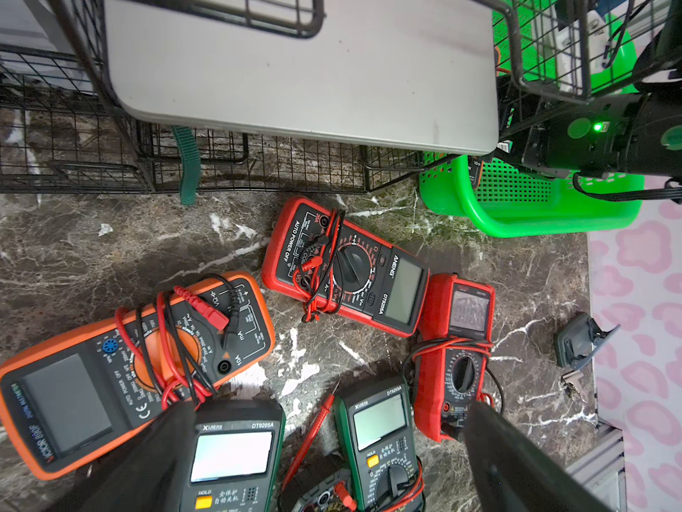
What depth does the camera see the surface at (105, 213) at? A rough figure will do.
22 cm
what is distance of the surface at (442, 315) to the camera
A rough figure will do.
33 cm
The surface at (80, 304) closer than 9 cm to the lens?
no
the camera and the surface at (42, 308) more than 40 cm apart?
no
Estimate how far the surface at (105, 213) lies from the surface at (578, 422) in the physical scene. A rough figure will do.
77 cm
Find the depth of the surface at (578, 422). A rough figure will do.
54 cm
